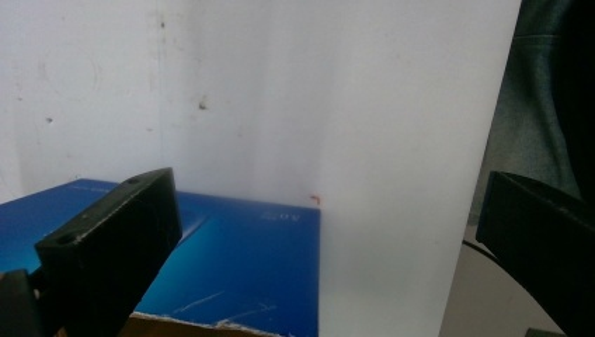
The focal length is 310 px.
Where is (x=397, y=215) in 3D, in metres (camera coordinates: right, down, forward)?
(0.095, 0.044, 0.290)

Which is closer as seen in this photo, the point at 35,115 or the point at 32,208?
the point at 32,208

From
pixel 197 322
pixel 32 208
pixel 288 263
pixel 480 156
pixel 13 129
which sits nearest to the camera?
pixel 197 322

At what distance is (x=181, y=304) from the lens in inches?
6.10

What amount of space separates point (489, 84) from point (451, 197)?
0.102 metres

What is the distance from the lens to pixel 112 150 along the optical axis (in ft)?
0.964

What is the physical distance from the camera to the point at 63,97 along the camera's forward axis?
0.284 meters

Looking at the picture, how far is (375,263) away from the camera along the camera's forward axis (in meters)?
0.305

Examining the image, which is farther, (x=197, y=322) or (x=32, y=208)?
(x=32, y=208)

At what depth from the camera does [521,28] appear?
33.9 cm

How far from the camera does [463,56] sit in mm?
250

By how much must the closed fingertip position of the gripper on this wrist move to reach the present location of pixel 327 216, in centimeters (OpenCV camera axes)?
(1.9, 3.9, 18.2)

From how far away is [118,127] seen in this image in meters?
0.287

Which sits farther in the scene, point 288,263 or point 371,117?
point 371,117

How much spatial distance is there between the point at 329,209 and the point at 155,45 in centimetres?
21.6

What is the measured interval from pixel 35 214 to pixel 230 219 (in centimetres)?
14.2

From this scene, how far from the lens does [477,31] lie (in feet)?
0.801

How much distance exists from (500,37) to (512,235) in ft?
0.754

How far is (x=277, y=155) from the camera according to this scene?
0.284 metres

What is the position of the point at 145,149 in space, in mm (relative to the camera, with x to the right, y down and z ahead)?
(-146, -18, 291)

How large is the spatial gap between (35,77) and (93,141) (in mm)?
75

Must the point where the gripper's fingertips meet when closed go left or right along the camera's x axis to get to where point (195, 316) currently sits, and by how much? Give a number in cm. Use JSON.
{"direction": "left", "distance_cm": 5.9}

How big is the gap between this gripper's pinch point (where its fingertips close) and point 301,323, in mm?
79

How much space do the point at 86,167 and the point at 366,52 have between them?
28.8cm

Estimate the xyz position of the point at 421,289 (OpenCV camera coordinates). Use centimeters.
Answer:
(12.6, 12.3, 30.9)

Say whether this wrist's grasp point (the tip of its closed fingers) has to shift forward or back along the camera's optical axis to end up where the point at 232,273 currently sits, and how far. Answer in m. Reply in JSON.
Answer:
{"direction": "forward", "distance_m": 0.070}

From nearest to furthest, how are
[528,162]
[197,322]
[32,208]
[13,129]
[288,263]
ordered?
[197,322] < [288,263] < [32,208] < [13,129] < [528,162]
